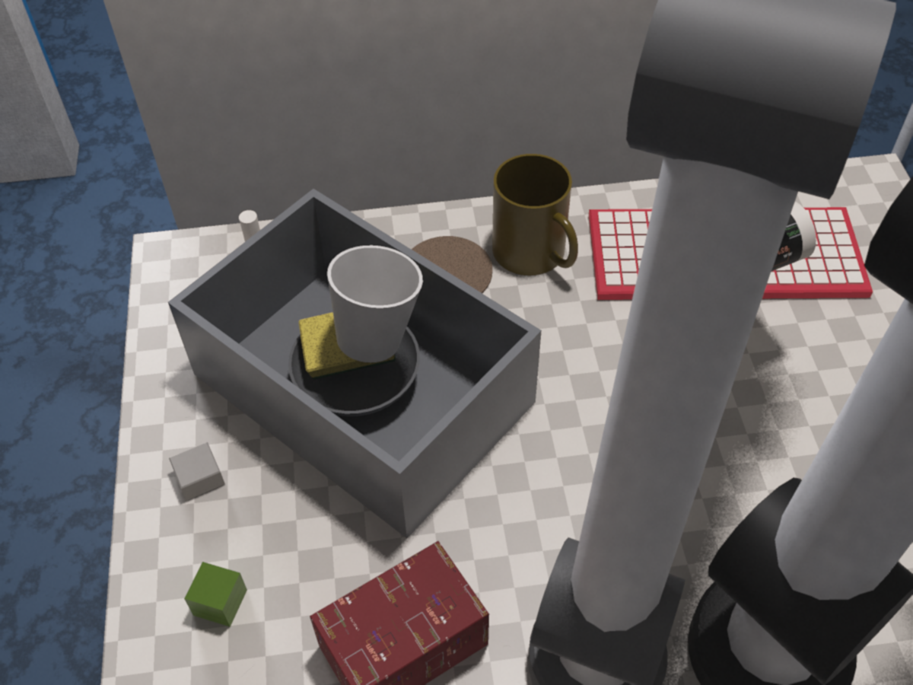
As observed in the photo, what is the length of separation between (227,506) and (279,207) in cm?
67.0

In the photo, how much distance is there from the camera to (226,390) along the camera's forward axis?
1057 mm

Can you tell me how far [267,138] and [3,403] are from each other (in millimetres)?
1072

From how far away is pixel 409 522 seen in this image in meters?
0.96

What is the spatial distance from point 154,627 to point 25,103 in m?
1.82

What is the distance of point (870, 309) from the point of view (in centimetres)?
113.9

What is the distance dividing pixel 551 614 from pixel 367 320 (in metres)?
0.32

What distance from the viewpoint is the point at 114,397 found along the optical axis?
2177mm

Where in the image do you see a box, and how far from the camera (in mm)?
[403,623], 856 mm

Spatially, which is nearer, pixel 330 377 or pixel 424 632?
pixel 424 632

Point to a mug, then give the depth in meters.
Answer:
[532, 227], 1.113 meters

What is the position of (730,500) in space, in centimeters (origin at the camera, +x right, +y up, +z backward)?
(26.3, -15.2, -99.8)

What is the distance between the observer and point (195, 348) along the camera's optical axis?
1.03m

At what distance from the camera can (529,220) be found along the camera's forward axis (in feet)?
3.62

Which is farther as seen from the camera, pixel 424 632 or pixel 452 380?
pixel 452 380

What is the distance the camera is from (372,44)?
135.7 centimetres

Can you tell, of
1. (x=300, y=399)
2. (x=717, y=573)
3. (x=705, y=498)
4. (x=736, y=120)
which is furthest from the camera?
(x=705, y=498)

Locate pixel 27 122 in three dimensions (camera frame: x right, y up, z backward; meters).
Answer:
(-1.009, 0.515, -2.439)

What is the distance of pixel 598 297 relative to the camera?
1146 millimetres
